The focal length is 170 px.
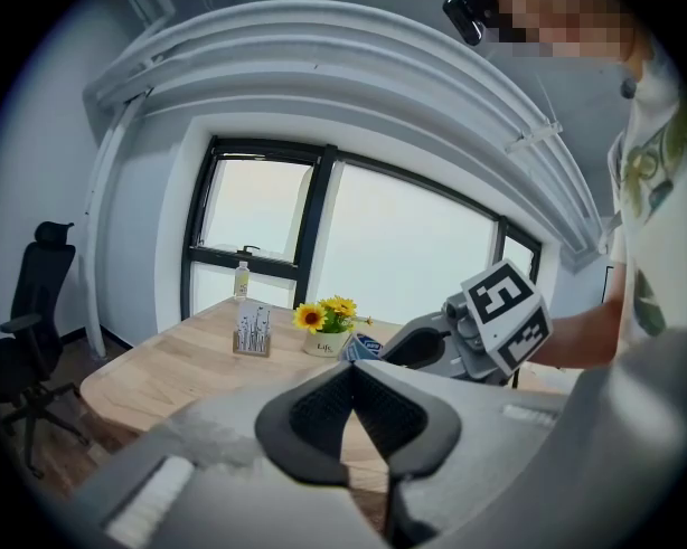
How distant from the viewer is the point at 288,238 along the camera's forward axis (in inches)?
43.95

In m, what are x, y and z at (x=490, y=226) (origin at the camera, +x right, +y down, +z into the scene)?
(1.357, -0.438, 1.230)

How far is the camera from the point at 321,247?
1121 mm

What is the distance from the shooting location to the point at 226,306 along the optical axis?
2.166 feet

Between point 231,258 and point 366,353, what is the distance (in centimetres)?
118.4

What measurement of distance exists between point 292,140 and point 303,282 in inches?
38.61

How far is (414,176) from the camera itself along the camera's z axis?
3.519ft

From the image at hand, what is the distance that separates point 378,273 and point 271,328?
81.7cm

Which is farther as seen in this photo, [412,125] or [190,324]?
[412,125]

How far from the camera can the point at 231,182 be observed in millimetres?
1014

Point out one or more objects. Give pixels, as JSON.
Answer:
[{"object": "tape", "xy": [363, 346]}]

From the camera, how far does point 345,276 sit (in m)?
1.167

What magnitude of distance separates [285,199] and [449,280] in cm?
139.2

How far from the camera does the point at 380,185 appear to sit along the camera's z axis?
110.1 centimetres

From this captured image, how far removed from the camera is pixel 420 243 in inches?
46.56

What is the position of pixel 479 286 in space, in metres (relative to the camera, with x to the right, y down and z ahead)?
(0.141, 0.013, 0.147)

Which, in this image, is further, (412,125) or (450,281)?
(450,281)

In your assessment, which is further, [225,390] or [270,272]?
[270,272]
